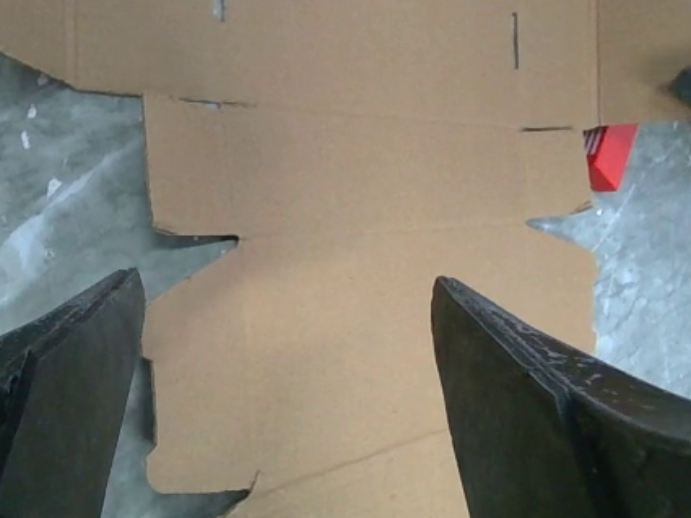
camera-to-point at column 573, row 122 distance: 371 mm
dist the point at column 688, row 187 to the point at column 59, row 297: 437 mm
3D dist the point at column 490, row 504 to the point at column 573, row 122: 303 mm
